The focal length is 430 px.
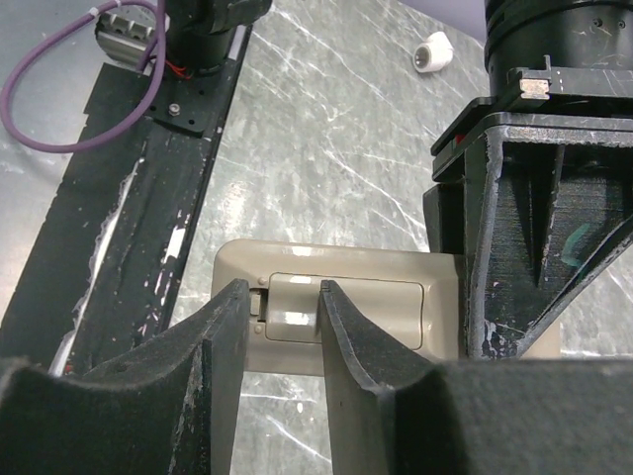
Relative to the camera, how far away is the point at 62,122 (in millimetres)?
393

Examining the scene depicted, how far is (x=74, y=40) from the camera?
1.394 feet

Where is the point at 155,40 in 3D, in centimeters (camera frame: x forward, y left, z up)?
(44.2, 17.0, 20.8)

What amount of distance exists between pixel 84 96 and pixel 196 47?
0.120 meters

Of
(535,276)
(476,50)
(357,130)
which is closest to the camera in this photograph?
(535,276)

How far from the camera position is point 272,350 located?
0.505ft

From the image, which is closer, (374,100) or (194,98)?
(194,98)

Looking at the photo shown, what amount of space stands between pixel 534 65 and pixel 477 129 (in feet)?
0.143

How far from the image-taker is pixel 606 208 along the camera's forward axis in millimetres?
156

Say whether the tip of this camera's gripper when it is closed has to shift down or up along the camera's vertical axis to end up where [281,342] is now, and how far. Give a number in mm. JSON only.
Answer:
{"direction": "down", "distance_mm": 20}

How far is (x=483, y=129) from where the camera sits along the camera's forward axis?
14.8 cm

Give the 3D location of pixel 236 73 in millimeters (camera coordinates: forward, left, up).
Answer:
(497, 94, 191)

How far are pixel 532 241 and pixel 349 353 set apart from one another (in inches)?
3.95

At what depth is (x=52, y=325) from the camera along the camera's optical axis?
1.106 feet

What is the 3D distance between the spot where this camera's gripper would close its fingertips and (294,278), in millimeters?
7

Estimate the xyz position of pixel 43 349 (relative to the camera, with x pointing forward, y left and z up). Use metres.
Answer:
(0.329, 0.217, -0.089)

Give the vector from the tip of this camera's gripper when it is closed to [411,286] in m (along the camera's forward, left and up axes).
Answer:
(0.008, -0.046, 0.000)

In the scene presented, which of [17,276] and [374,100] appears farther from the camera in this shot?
[374,100]

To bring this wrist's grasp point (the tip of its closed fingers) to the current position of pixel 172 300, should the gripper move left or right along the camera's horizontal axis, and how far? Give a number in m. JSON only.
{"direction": "left", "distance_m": 0.119}

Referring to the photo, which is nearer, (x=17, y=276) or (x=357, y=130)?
(x=17, y=276)

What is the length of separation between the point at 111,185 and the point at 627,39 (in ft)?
1.259

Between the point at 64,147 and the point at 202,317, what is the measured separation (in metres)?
0.320

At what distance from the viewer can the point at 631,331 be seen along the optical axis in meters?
0.609

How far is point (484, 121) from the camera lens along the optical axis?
0.148 meters

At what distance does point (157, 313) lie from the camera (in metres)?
0.376

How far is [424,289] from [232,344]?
76 mm

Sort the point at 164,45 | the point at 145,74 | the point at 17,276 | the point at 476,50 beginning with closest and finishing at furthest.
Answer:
the point at 17,276 → the point at 164,45 → the point at 145,74 → the point at 476,50
